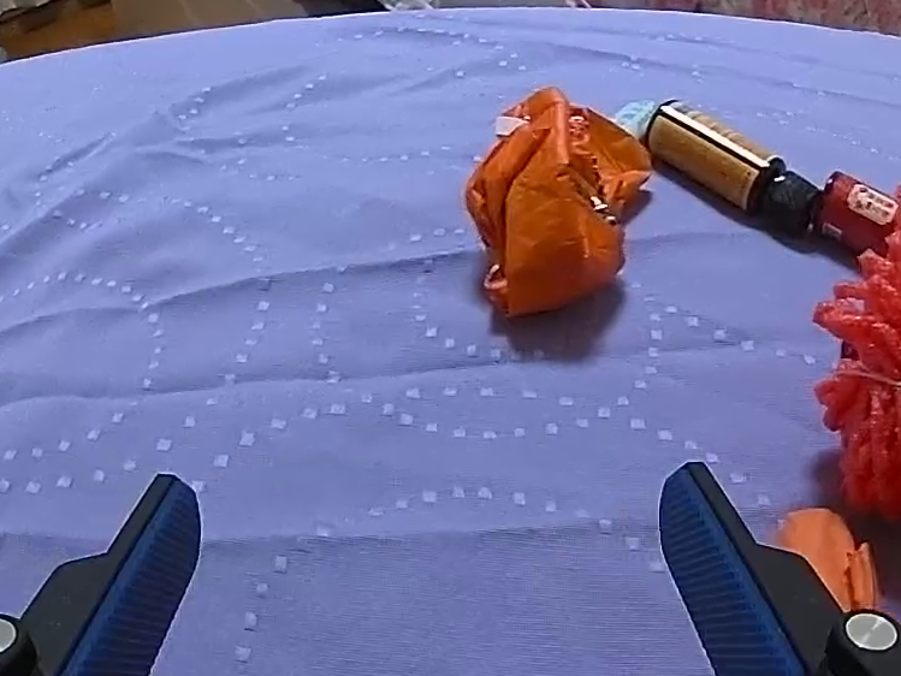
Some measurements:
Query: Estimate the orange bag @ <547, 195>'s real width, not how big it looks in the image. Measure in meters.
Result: about 0.050 m
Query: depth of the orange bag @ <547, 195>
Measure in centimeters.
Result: about 20.3 cm
